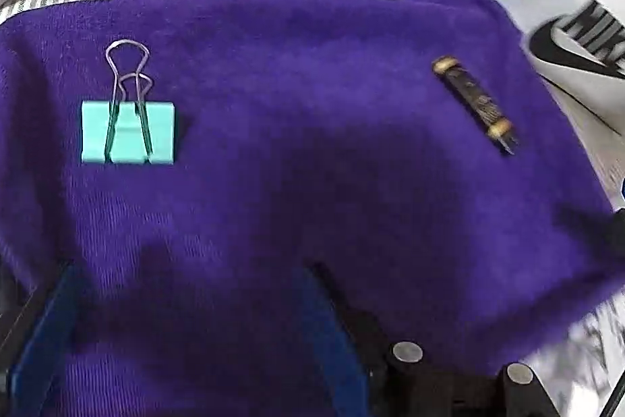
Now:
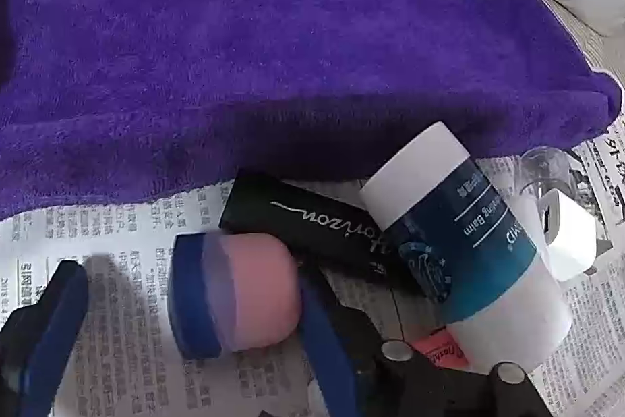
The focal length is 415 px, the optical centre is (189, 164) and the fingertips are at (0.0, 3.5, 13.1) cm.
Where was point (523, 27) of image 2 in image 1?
[573, 198]
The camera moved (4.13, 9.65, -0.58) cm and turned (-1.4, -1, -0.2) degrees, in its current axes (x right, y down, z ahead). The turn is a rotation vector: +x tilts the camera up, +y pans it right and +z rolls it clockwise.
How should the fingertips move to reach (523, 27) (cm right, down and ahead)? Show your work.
Same point in image 1: (573, 198)
Lens distortion: too large to triangulate
Depth by eye: about 18.1 cm
Right of the camera: about 20.3 cm
Down from the camera: about -8.3 cm
Offset = (right, down, depth) - fingertips = (20.3, -8.3, 18.1) - (0.0, 3.5, 13.1) = (20.3, -11.8, 5.0) cm
Is that point where the fingertips would close? no
